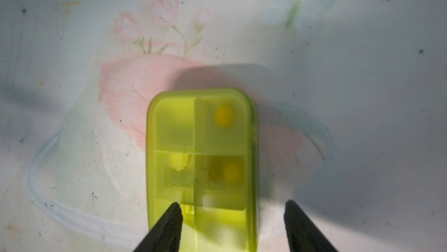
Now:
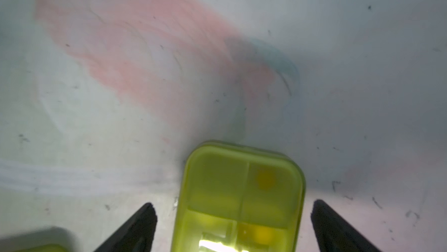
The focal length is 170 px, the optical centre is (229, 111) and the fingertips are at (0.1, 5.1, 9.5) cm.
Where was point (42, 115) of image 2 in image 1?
[105, 177]
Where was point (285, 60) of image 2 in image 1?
[315, 123]
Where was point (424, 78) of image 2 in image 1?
out of view
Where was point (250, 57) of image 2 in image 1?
[275, 120]
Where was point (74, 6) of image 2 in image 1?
[124, 89]
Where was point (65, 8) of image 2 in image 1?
[117, 91]
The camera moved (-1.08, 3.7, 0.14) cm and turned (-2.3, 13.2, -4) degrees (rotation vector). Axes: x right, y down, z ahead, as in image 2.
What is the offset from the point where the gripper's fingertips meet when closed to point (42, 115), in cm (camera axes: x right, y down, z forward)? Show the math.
Same point in image 1: (105, 177)
Lens distortion: small, but non-square pixels can throw off triangulation
Depth ~ 11.9 cm
Right of the camera = (x - centre x) * depth / focal length = (42 - 229) * 11.9 / 170 = -13.1 cm
Down from the camera = (y - centre y) * depth / focal length = (115 - 111) * 11.9 / 170 = 0.3 cm
From the fingertips = (right, down, depth) - fingertips = (-13.1, 0.3, 11.9) - (0.1, 5.1, 9.5) = (-13.2, -4.8, 2.4) cm
Between the fingers? no
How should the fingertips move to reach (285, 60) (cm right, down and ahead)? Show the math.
Same point in image 1: (315, 123)
Lens distortion: small, but non-square pixels can throw off triangulation
Depth ~ 11.5 cm
Right of the camera ~ 3.8 cm
Down from the camera ~ -3.2 cm
From the fingertips = (right, down, depth) - fingertips = (3.8, -3.2, 11.5) - (0.1, 5.1, 9.5) = (3.7, -8.3, 2.0) cm
Between the fingers? no
